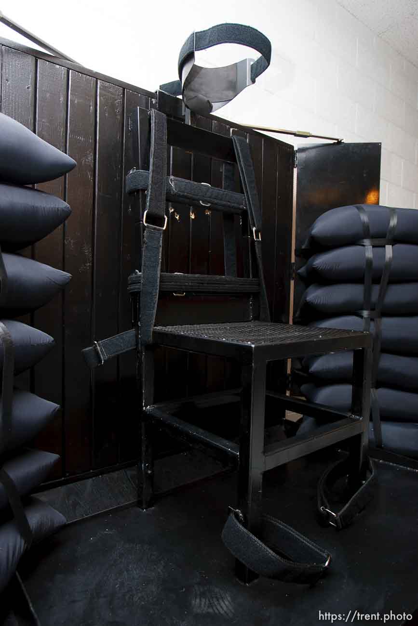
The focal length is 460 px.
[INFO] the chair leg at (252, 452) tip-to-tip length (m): 0.441
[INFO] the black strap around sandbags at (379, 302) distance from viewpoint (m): 1.545
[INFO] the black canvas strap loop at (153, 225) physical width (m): 0.052
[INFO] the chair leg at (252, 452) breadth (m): 0.045
